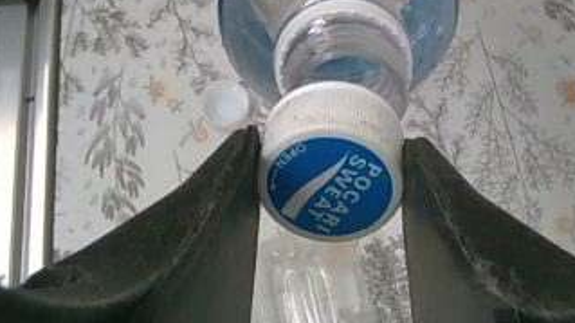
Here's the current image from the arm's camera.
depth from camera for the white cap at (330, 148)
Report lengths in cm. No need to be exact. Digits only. 13
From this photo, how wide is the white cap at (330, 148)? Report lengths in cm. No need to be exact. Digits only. 3
